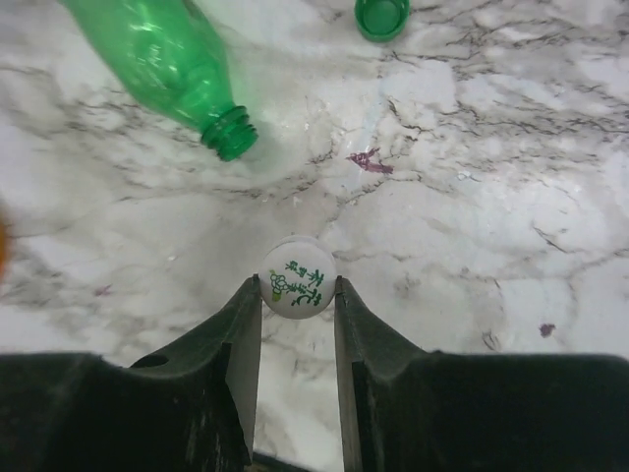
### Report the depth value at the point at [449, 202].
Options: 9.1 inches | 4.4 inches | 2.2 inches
9.1 inches

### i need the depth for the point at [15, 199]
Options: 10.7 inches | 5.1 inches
10.7 inches

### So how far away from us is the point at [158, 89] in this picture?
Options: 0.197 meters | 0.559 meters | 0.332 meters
0.197 meters

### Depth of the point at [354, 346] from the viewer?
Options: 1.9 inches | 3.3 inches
3.3 inches

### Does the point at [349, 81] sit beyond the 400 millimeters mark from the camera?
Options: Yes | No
No

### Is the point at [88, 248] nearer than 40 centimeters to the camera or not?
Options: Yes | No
Yes

